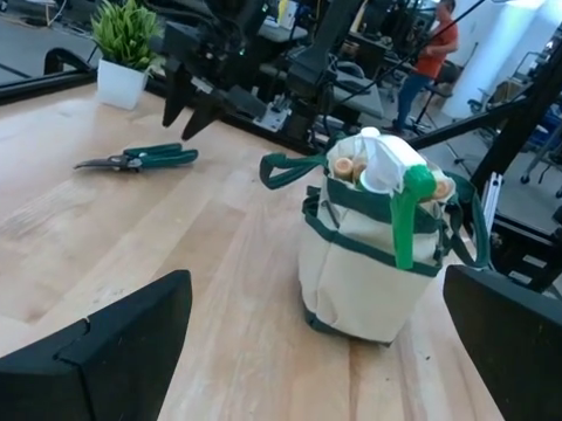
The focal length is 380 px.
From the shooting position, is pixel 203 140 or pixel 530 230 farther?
pixel 530 230

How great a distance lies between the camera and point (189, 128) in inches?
19.69

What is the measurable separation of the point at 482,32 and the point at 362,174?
578.7 centimetres

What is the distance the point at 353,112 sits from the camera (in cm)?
104.5

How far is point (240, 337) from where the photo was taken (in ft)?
1.035

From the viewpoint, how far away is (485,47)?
499.0 cm

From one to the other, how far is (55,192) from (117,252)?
0.108 metres

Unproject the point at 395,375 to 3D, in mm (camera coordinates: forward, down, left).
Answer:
(337, 149, -102)

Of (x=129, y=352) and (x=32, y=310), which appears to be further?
(x=32, y=310)

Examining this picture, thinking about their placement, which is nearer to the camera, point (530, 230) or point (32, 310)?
point (32, 310)

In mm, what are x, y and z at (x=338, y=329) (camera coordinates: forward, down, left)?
(328, 103, -50)

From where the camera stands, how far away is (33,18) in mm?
4129

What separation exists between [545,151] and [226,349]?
6.176 meters

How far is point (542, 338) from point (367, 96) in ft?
3.756

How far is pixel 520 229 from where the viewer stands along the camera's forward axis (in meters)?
0.761

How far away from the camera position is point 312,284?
327mm

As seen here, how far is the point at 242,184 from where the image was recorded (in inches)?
21.48

